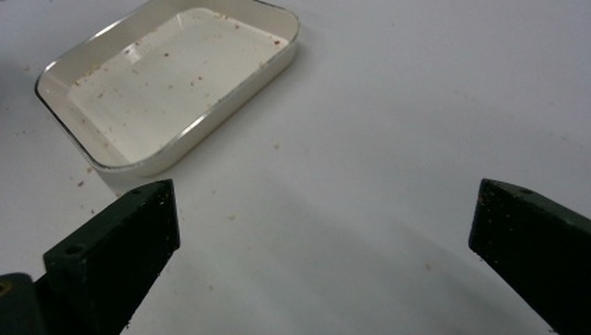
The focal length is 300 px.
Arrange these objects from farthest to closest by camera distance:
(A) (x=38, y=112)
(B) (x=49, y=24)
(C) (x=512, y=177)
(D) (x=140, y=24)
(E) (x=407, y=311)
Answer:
(B) (x=49, y=24) > (D) (x=140, y=24) > (A) (x=38, y=112) > (C) (x=512, y=177) > (E) (x=407, y=311)

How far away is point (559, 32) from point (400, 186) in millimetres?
136

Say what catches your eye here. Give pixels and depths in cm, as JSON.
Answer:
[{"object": "shallow white square tray", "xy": [167, 83], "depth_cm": 20.6}]

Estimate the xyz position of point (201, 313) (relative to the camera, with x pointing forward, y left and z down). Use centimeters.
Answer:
(12.0, 3.7, 5.8)

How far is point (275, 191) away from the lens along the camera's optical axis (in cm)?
14.6

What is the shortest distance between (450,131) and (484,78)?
0.139 feet

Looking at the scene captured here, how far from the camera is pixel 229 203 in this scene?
0.147 metres

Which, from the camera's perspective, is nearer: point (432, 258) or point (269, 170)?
point (432, 258)

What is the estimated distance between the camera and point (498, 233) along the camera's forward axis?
78mm

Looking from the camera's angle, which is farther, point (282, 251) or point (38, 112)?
point (38, 112)

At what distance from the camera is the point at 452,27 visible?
0.619 ft

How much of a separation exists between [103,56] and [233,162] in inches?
6.44

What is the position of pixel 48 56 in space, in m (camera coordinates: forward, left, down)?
(0.267, 0.219, -0.099)

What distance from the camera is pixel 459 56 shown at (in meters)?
0.174

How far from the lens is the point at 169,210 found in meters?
0.086

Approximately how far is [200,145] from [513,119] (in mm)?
162

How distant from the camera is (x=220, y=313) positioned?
0.119m

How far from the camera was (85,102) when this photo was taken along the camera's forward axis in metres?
0.212
